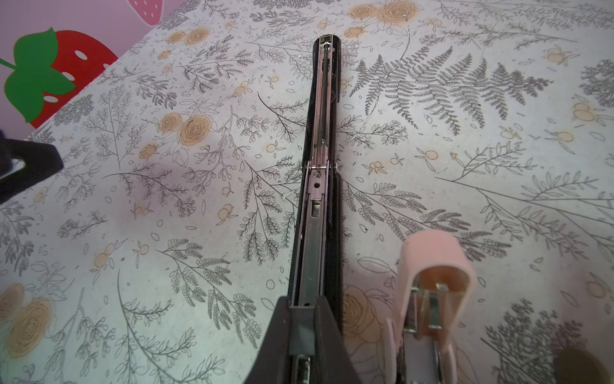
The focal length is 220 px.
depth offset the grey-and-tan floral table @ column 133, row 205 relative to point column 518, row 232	2.9in
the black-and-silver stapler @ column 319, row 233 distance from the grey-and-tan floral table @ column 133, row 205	7.5in
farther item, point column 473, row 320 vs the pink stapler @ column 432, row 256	Point column 473, row 320
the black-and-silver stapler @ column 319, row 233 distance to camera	5.1in
